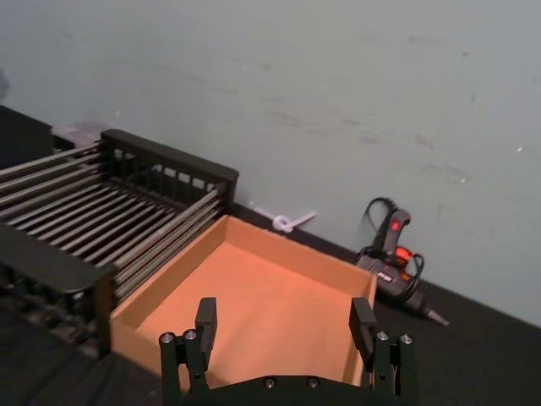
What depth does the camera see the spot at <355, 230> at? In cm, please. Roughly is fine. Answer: 48 cm from the camera.
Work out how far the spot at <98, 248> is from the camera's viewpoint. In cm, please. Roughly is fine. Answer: Somewhere near 38 cm.
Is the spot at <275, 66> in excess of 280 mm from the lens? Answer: Yep
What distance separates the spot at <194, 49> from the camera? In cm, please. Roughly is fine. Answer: Looks like 49 cm.
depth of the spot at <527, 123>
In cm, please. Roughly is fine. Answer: Looks like 34 cm.
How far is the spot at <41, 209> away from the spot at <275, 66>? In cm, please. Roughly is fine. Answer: Best guess: 35 cm.
